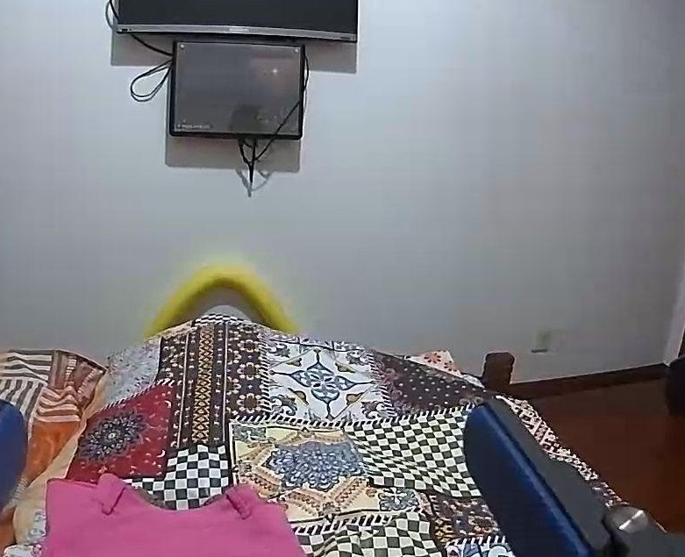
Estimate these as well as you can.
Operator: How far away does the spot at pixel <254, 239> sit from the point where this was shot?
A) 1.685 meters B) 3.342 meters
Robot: A)
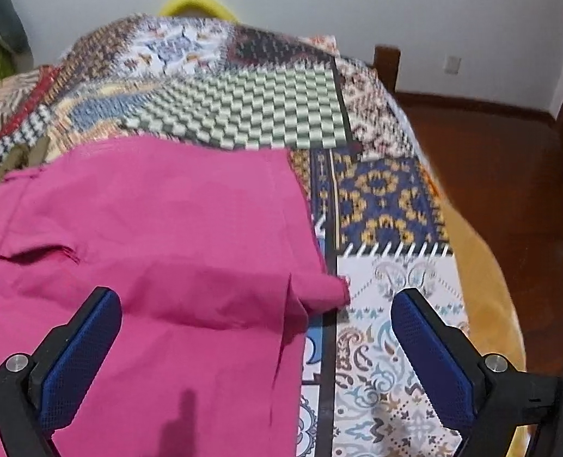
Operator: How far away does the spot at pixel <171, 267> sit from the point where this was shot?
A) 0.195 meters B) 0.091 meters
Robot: A)
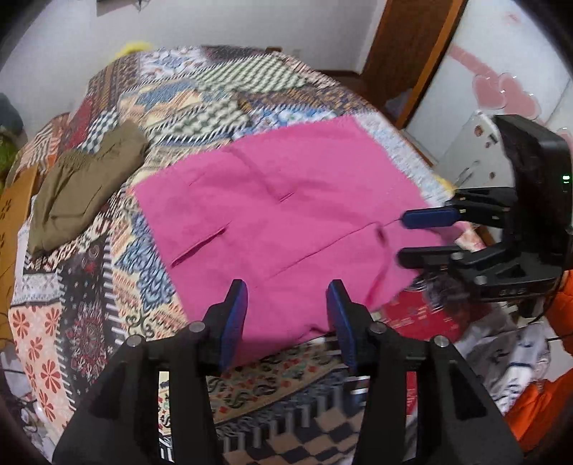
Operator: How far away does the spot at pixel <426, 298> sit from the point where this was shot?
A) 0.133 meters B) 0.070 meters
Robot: A)
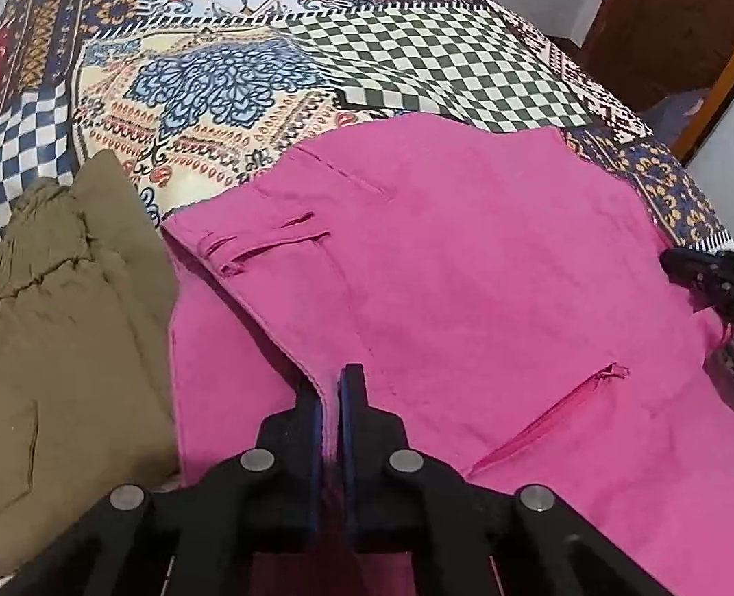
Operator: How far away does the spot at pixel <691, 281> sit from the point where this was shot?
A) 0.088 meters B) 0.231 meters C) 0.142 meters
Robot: B)
